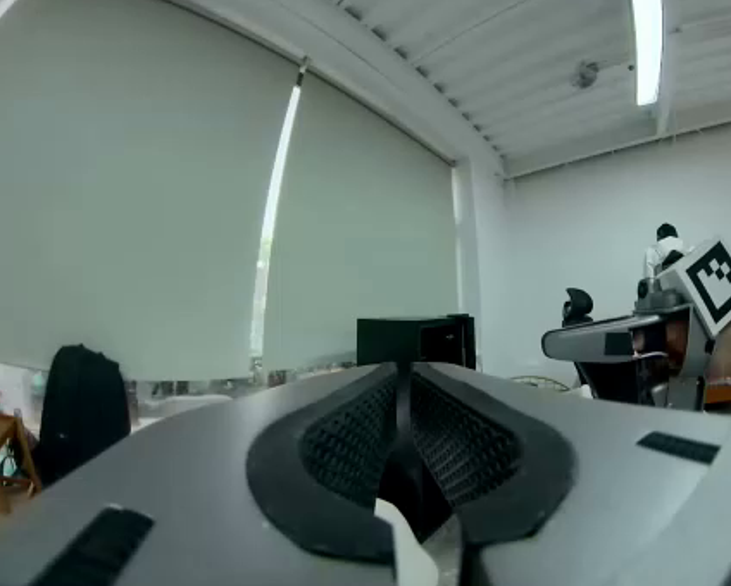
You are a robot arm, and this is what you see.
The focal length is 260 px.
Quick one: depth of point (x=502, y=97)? 1.72 meters
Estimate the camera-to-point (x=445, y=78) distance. 1.62 meters
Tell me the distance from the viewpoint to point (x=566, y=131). 1.98 meters
